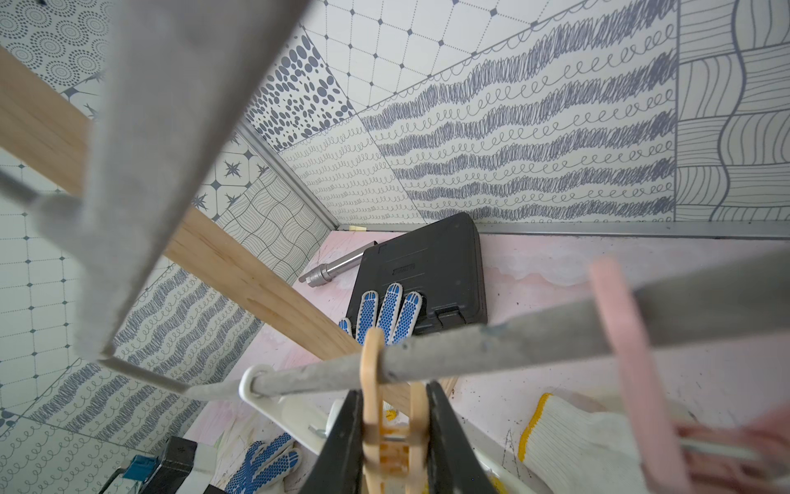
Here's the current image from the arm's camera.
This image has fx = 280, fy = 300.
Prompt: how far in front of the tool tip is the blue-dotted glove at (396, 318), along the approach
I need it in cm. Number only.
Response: 26.6

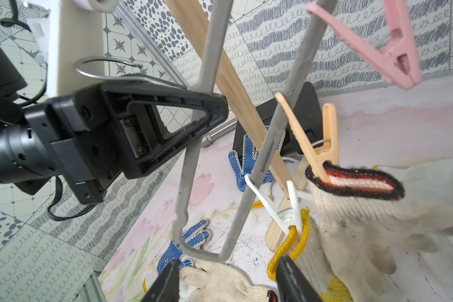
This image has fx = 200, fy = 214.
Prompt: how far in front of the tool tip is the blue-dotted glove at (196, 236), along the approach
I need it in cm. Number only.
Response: 28.9

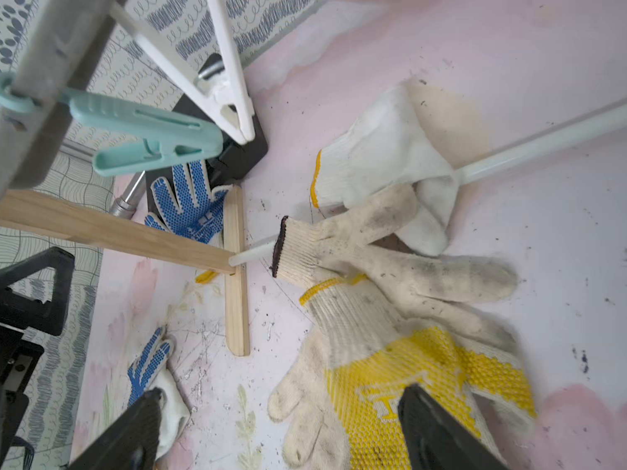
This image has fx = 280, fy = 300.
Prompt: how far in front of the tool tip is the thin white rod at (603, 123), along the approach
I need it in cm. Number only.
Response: 14.1

